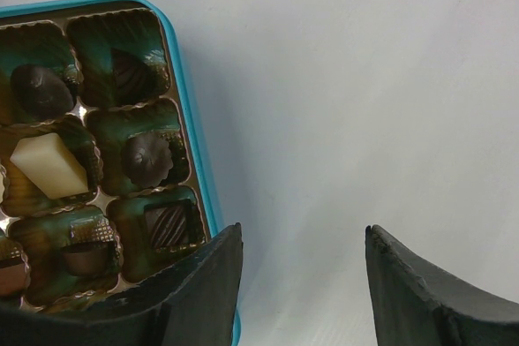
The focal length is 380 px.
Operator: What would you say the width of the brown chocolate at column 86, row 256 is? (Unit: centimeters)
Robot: Close to 2.1cm.
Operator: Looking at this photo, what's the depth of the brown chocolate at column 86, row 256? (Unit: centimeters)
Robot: 17.6cm from the camera.
